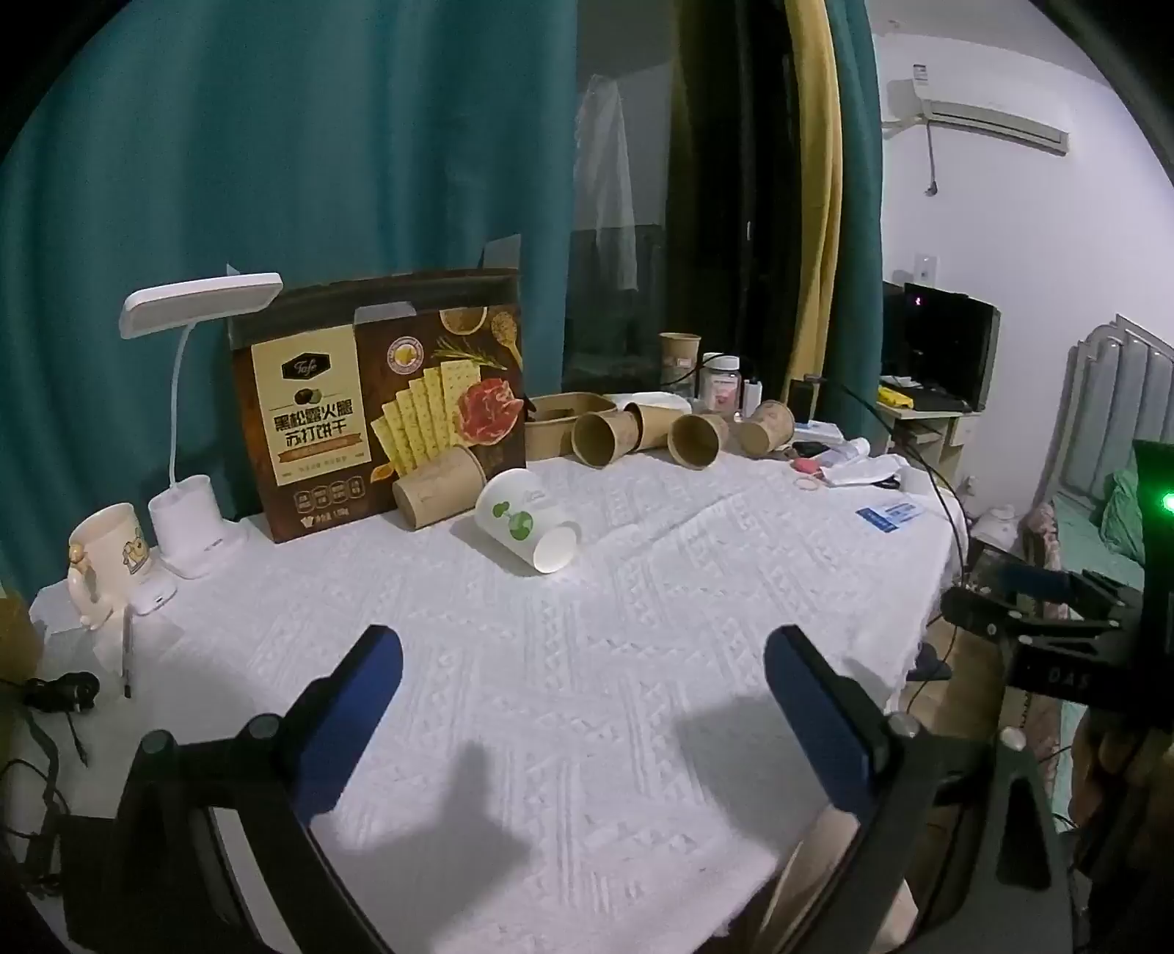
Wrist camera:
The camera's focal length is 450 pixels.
Taking min over x of the image's centre point and the brown cracker box seen at (365, 379), which would be picked, the centre or the object?

the object

Which side edge of the image is the brown cracker box seen at (365, 379) close to, left or right?

left

